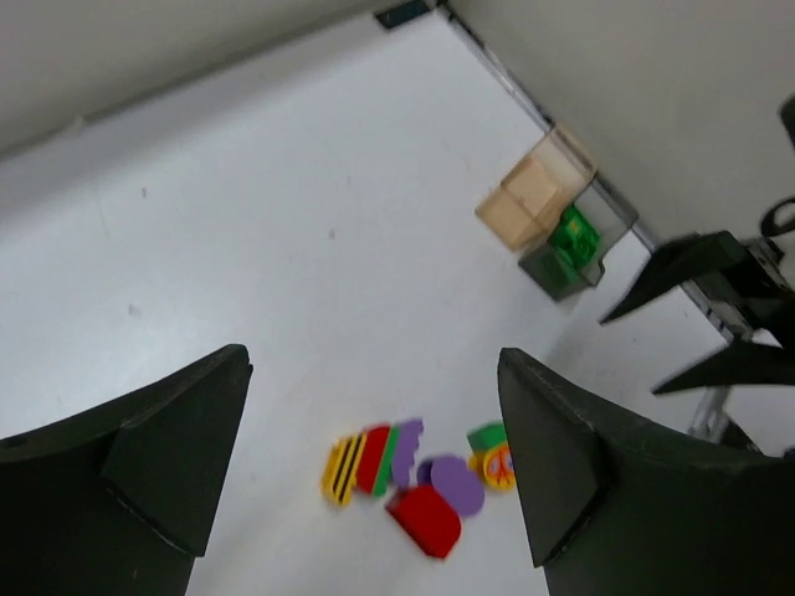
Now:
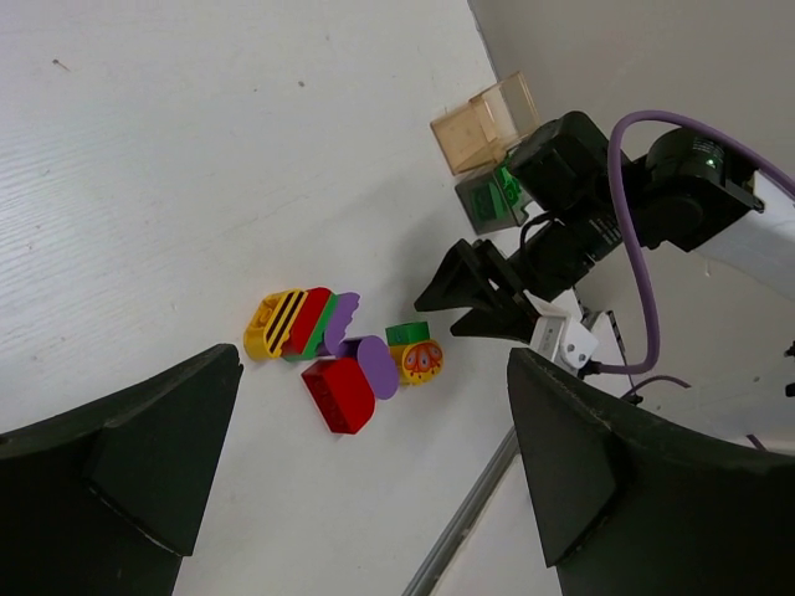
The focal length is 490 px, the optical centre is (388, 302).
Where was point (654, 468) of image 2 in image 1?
on the gripper
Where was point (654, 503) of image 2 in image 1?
on the gripper
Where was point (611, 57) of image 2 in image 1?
[667, 62]
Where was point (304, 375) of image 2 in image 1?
[388, 507]
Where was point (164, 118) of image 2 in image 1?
[219, 318]
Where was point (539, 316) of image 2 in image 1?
hidden
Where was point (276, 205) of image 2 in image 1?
[329, 354]
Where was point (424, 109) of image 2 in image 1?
[465, 201]
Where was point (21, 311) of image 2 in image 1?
hidden
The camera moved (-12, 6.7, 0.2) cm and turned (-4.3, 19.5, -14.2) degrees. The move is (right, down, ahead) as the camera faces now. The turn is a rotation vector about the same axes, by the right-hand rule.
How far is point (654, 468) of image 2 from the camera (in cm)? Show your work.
In image 1: it moves with the camera, so can't triangulate
Estimated depth ≈ 6.7 cm
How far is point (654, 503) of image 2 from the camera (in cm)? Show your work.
In image 1: it moves with the camera, so can't triangulate
Estimated depth ≈ 6.6 cm
